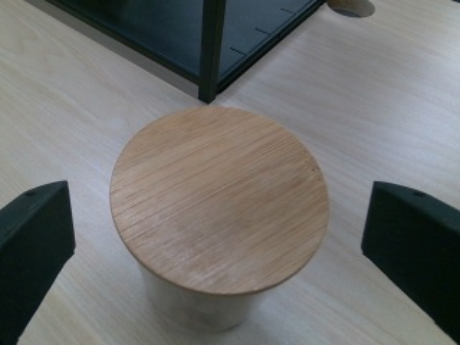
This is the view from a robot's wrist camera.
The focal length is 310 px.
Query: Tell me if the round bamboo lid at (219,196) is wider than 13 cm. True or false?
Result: false
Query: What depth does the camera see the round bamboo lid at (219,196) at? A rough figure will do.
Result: roughly 4 in
